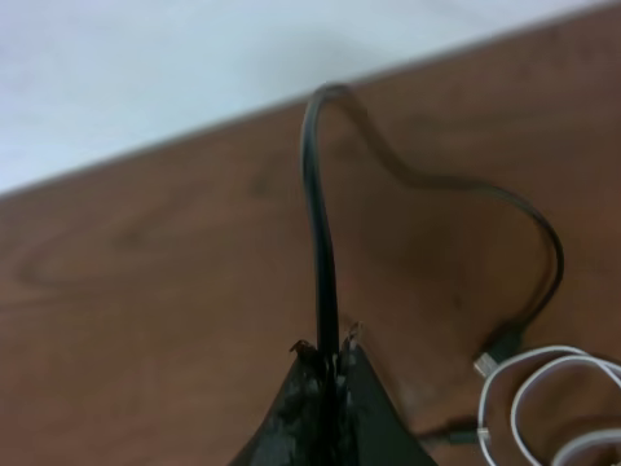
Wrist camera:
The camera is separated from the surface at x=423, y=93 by 42 cm.
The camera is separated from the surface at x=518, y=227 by 34 cm.
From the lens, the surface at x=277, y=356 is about 34 cm away.
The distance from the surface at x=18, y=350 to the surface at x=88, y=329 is 7 cm.
